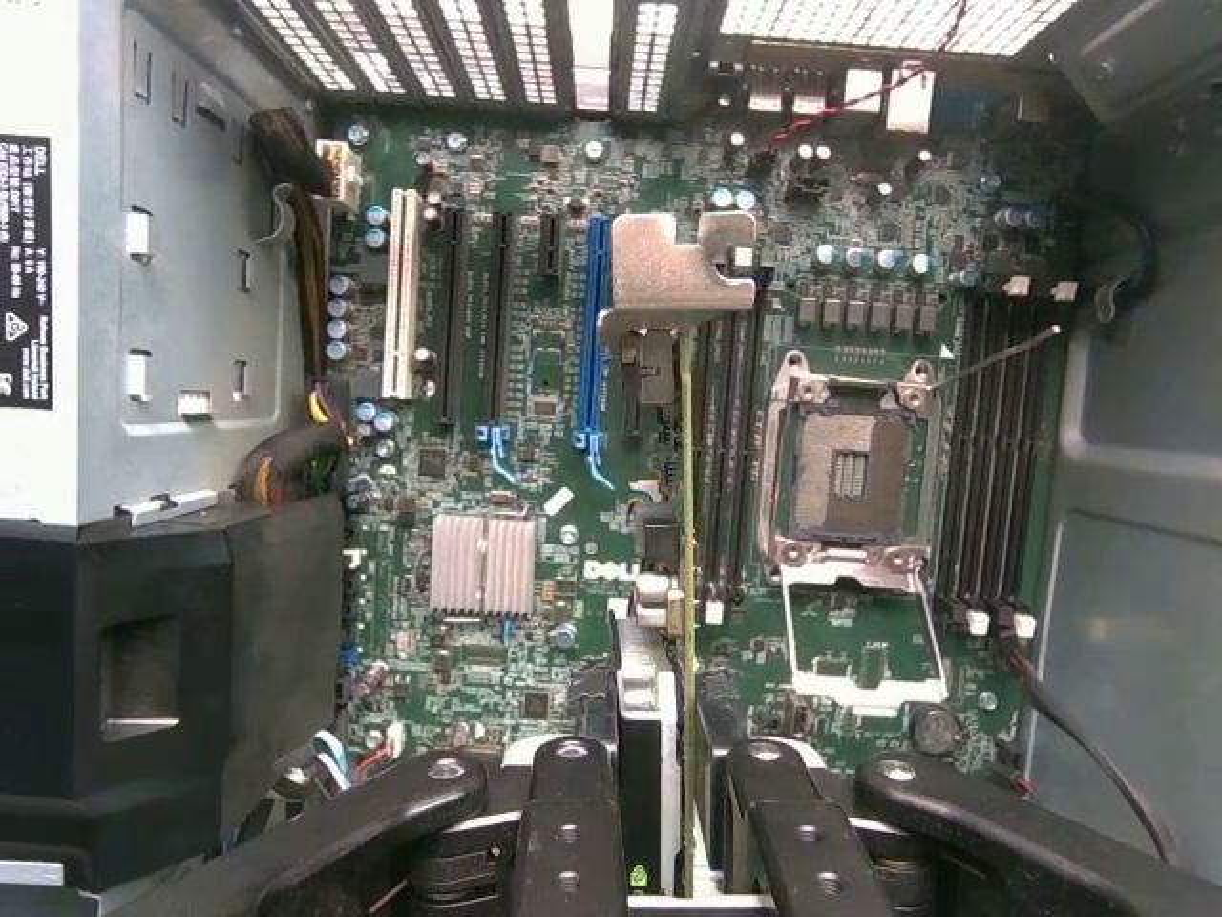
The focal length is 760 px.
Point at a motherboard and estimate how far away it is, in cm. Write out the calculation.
Location: (867, 486)
Edge pixels: (354, 416), (1050, 439)
Span in the image = √((1050 - 354)² + (439 - 416)²) = 696 px
Physical span ≈ 30.4 cm
Depth = focal length × physical span / span in the image = 760 × 30.4 / 696 = 33.2 cm
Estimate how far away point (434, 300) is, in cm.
32.2
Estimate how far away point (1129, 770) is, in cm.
27.5
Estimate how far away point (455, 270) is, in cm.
31.5
